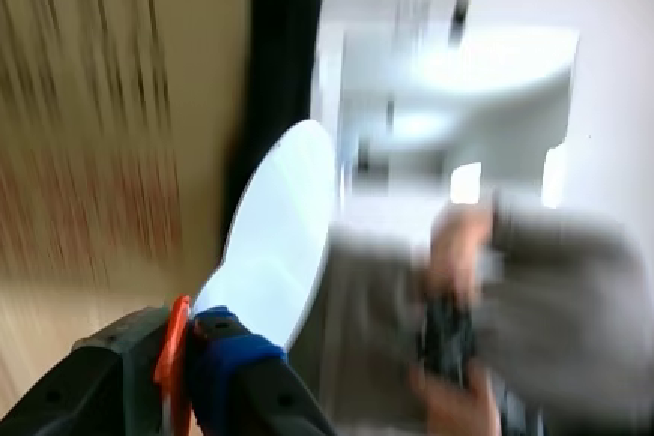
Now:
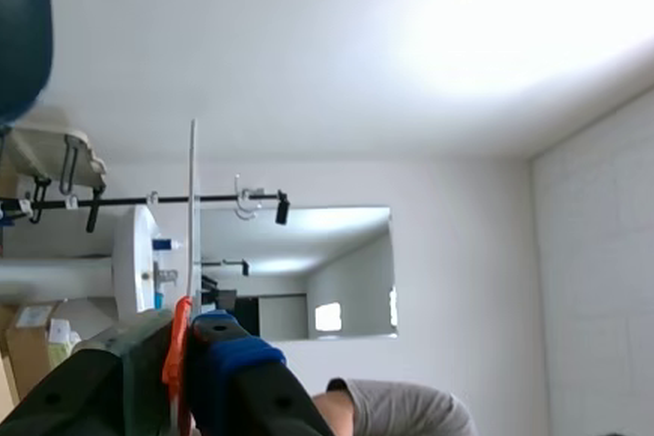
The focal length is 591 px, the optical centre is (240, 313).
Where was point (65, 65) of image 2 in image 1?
out of view
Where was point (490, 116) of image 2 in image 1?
out of view
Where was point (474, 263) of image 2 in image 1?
out of view
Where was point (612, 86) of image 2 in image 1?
out of view
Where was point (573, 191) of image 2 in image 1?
out of view
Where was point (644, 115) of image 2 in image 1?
out of view
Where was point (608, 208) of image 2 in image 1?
out of view
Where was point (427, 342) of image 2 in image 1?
[596, 197]
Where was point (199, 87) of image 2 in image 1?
out of view
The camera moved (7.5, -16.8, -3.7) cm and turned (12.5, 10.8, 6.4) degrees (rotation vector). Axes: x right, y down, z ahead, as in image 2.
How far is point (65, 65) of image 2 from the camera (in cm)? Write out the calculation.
Same point in image 1: out of view, so can't triangulate
Depth by eye ≈ 164.6 cm
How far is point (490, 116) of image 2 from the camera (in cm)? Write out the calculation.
Same point in image 1: out of view, so can't triangulate
Depth by eye ≈ 205.1 cm
